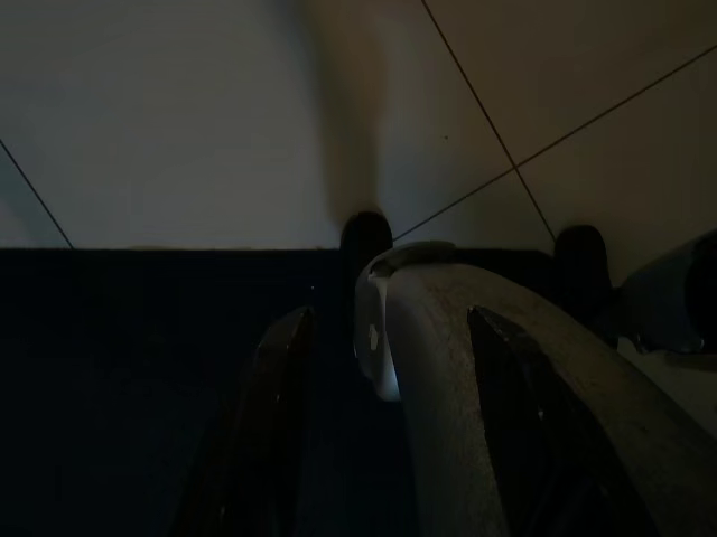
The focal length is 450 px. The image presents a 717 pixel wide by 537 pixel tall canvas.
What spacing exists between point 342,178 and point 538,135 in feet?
0.847

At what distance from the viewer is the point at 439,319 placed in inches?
6.53

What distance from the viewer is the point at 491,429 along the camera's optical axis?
0.096 metres

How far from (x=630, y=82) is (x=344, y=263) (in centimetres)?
43.2

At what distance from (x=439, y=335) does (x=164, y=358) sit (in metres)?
0.519

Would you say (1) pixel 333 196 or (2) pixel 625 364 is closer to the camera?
(2) pixel 625 364

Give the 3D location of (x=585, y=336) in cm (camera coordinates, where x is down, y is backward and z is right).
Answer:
(2.4, -15.8, 8.0)

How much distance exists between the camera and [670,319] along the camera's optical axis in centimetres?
37.1

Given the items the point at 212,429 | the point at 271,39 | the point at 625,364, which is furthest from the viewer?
the point at 271,39

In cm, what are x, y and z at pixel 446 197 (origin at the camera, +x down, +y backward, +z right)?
(-9.4, -58.8, 11.4)

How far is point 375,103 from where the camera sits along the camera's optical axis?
0.561 meters

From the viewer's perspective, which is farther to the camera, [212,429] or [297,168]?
[297,168]

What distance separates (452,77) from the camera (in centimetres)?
56.0

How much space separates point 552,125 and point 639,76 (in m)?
0.125

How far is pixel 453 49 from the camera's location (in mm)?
552

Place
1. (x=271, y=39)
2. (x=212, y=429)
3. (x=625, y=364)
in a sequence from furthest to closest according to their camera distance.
(x=271, y=39), (x=625, y=364), (x=212, y=429)

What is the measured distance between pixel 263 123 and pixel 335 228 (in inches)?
6.31

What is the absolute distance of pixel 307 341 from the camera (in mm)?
102

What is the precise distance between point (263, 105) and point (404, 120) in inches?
7.03

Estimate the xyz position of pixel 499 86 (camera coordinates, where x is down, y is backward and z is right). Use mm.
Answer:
(-230, -562, 176)

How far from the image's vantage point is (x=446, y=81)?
1.840 feet

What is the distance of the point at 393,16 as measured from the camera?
0.543 meters
